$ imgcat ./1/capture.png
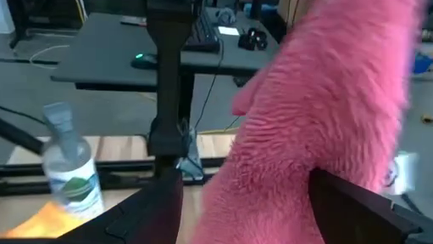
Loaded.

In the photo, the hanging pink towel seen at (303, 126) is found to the right of the gripper.
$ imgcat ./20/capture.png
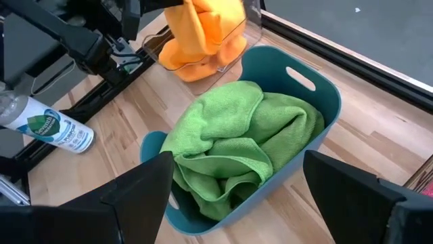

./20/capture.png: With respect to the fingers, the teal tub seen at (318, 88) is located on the right.
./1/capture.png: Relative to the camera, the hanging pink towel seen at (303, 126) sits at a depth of 11 cm.
